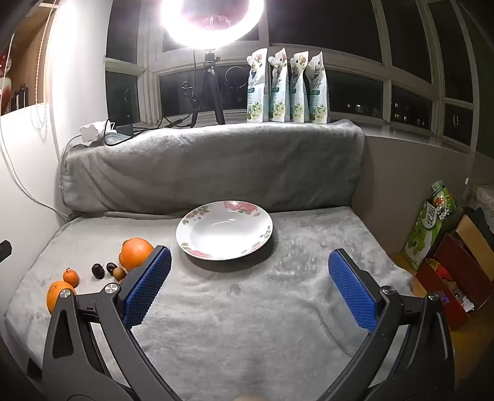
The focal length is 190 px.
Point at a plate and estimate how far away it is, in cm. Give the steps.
Position in the image: (224, 230)
Endpoints: (176, 237), (273, 223)
Size in pixels = √((273 - 176)² + (237 - 223)²) = 98 px
Real size ≈ 17.8 cm
Depth = focal length · real size / size in pixels = 190 · 17.8 / 98 = 34.5 cm
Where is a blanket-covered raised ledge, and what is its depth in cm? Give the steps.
Position in the image: (213, 167)
Endpoints: (211, 126), (214, 201)
Size in pixels = √((214 - 211)² + (201 - 126)²) = 75 px
Real size ≈ 16.0 cm
Depth = focal length · real size / size in pixels = 190 · 16.0 / 75 = 40.5 cm
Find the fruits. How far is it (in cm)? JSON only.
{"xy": [136, 252], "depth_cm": 24.6}
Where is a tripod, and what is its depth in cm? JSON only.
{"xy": [216, 97], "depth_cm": 41.1}
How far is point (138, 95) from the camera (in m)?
0.895
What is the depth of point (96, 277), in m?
0.240
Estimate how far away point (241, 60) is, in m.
0.884
